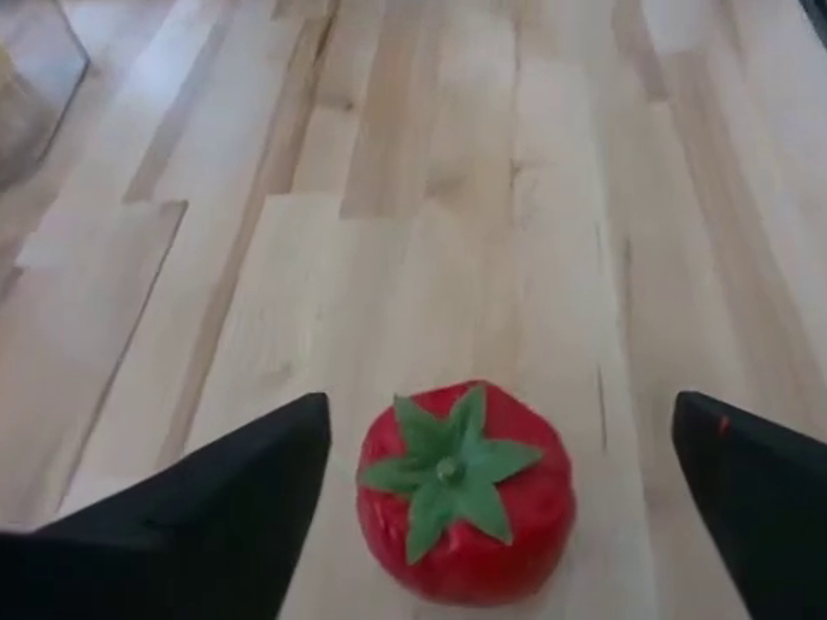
1. What's the distance to the tomato at (464, 493) from the camera position? (Unit: millimetres)
around 143mm
2. Could you tell me the side and height adjustment to line the gripper up with the tomato at (464, 493)? (Unit: millimetres)
left by 8mm / down by 36mm
